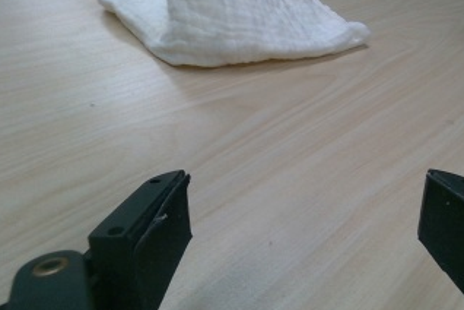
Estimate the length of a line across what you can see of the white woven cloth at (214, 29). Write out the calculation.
True size: about 19.6 cm
Endpoints: (130, 29), (366, 29)
Size in the image = 366 - 130 = 236 px
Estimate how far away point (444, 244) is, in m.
0.086
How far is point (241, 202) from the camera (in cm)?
16.0
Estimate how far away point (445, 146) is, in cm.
21.4
